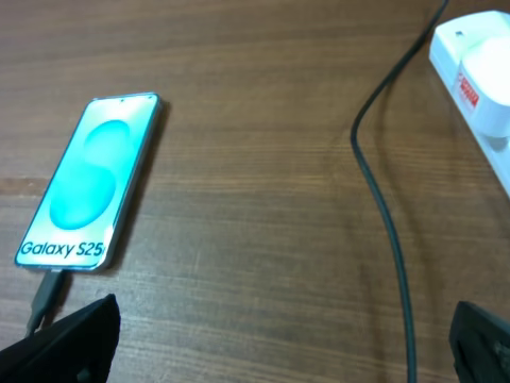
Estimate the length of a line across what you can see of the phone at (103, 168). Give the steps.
Actual size ~ 14.4 cm
Edge pixels: (57, 268), (139, 93)
Size in the image = sqrt((139 - 57)**2 + (268 - 93)**2) = 193 px
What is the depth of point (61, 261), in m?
0.213
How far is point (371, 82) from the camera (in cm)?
25.2
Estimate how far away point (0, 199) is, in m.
0.259
